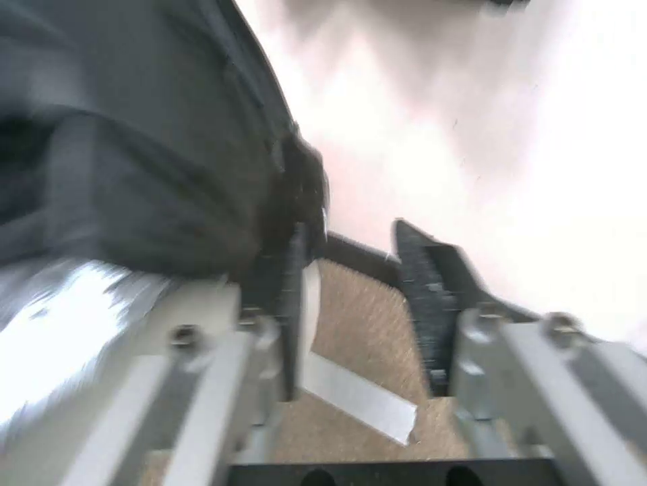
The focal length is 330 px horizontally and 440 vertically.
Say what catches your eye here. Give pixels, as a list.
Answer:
- trash bag [135, 169]
- white strip [357, 398]

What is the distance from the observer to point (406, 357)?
1.741 feet

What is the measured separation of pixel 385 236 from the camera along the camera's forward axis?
57.9cm

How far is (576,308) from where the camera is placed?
0.476 m
